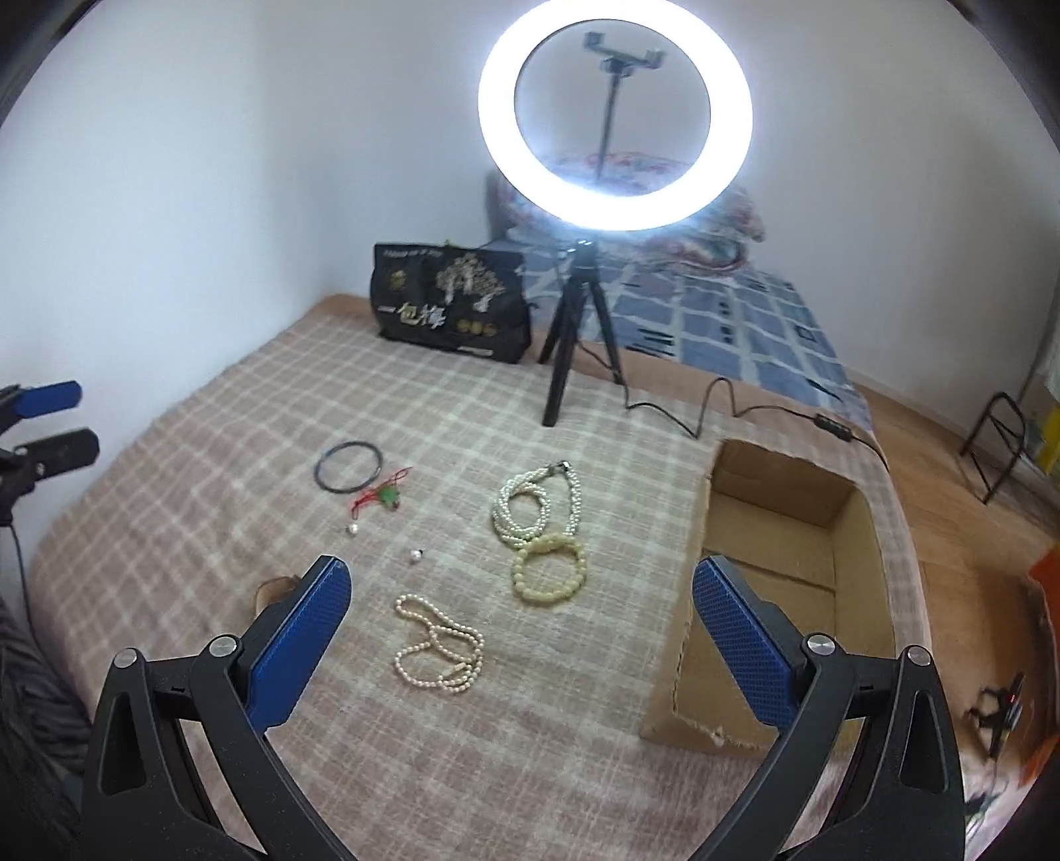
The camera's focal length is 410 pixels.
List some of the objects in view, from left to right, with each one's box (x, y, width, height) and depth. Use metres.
- black bag: [370, 244, 161, 119]; 0.517 m
- green pendant: [376, 483, 23, 27]; 0.353 m
- pearl necklace: [394, 594, 90, 101]; 0.239 m
- pearl necklace: [492, 461, 96, 144]; 0.327 m
- pale yellow bead bracelet: [511, 534, 77, 71]; 0.319 m
- black metal stand: [539, 32, 126, 395]; 0.426 m
- cardboard box: [641, 440, 255, 318]; 0.322 m

